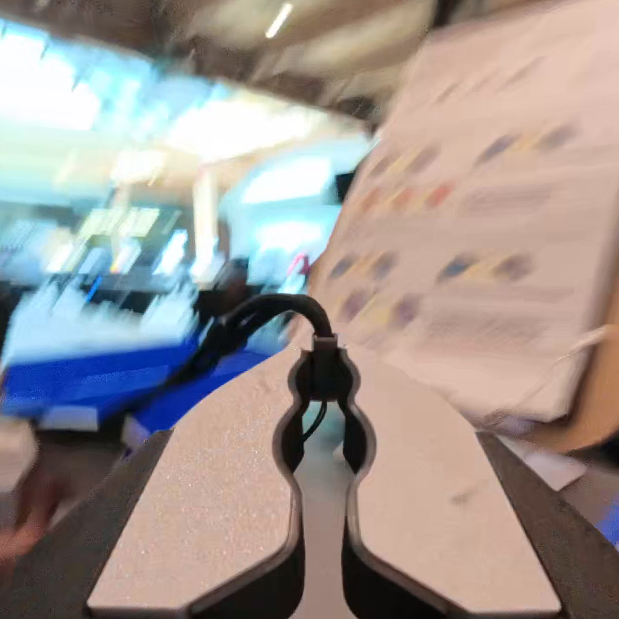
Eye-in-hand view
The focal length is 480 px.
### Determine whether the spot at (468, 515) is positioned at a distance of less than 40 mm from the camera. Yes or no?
no

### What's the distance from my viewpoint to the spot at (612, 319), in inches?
Its depth is about 13.5 in.

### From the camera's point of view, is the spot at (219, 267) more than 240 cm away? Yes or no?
yes

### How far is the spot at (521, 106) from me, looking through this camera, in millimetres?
Maybe 489 mm.

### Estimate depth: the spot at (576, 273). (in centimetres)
About 37.3 cm from the camera.

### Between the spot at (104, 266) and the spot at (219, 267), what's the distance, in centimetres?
Around 159.3 cm.

